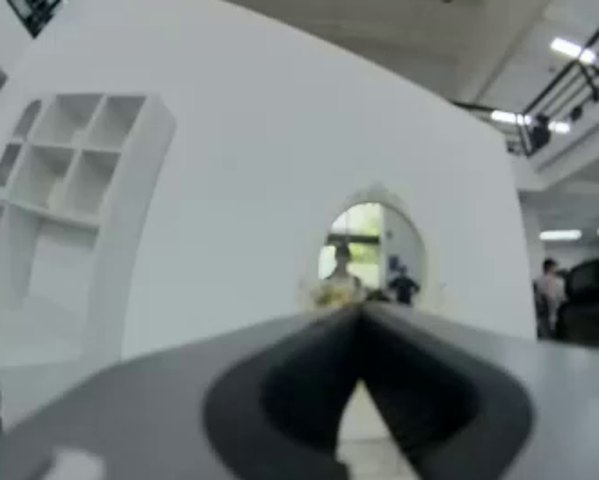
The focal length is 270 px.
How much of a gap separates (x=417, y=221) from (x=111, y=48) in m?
2.383

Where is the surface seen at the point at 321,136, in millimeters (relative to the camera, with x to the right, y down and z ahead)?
(99, -516, 1301)

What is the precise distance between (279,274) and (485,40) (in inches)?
230.34

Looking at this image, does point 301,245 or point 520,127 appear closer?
point 301,245

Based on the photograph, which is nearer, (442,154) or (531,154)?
(442,154)

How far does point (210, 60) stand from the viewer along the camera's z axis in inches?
57.17

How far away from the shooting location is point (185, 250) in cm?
123.0

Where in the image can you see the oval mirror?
(371, 249)

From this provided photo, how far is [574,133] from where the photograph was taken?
6.945 feet

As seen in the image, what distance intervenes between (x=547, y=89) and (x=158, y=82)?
4880 mm

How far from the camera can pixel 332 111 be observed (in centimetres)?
132.8

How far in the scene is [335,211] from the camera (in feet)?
3.820

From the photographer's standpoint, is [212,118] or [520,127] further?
[520,127]

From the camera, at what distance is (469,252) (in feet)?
3.702

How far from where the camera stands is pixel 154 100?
1.138 meters

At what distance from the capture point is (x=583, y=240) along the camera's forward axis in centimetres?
396.1

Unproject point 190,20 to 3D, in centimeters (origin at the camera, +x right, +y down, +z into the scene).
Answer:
(-87.7, -151.6, 155.7)

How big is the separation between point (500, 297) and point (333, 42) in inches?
226.48
